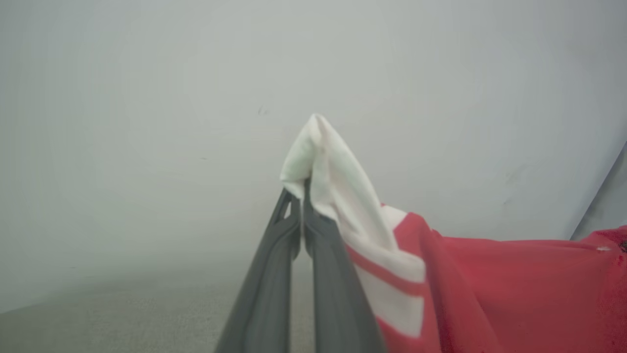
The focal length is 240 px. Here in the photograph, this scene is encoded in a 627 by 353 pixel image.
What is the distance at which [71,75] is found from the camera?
369 millimetres

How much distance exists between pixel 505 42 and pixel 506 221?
0.491 meters

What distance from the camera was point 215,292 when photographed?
0.367 metres

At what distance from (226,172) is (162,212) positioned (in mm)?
151

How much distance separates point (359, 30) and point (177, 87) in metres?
0.338

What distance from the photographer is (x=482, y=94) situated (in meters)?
0.533

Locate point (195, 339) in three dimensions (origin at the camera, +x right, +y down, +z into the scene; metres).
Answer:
(-0.146, 0.215, 0.289)

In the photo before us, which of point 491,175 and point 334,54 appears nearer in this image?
point 334,54

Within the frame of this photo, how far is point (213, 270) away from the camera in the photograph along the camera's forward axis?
53.4 centimetres

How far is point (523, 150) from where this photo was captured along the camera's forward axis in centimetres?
61.2

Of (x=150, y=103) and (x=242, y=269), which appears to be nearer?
(x=150, y=103)

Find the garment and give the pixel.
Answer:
(515, 284)

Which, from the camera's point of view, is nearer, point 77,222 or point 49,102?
point 49,102

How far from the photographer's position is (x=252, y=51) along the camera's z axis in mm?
412

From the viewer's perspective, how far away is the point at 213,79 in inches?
16.28

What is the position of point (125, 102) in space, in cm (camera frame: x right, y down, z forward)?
(-31.7, -10.8, 39.7)

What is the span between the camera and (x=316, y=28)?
421mm

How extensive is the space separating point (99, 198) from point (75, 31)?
0.286 m
